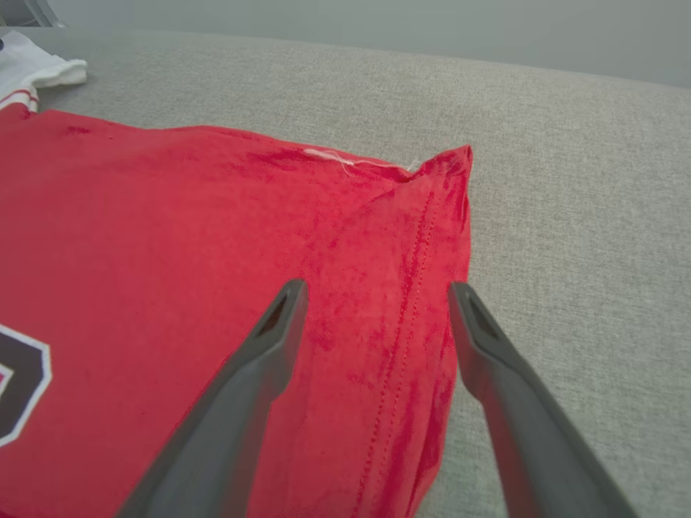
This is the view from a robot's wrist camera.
> How far back from the lens is the red hem at x=409, y=301?
146 mm
> Which lies at the greater depth: the surface at x=155, y=51 or the pale wall at x=409, y=29?
The pale wall at x=409, y=29
> How far is the surface at x=555, y=60 from me, looking through this camera?
414 mm
> How far back from the lens is the surface at x=26, y=132?
223 mm
> The surface at x=267, y=213 is how far from the camera?
176 mm
> How far apart are the surface at x=682, y=159 and the pale wall at x=409, y=29 in real space, point to point?
366 mm
